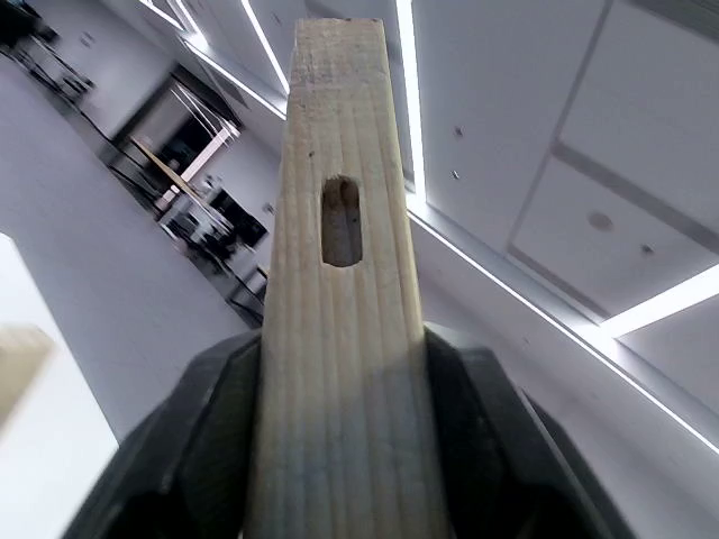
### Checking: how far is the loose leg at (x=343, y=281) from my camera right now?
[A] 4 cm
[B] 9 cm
[B]

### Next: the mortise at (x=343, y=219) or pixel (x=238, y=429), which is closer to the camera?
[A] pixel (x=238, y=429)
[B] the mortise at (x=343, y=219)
[A]

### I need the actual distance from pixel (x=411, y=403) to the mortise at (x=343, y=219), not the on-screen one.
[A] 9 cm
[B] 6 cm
[B]

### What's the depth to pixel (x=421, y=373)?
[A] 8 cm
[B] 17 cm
[A]

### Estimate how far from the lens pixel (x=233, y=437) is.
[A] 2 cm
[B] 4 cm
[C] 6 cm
[C]

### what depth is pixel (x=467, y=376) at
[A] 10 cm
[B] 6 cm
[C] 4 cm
[B]

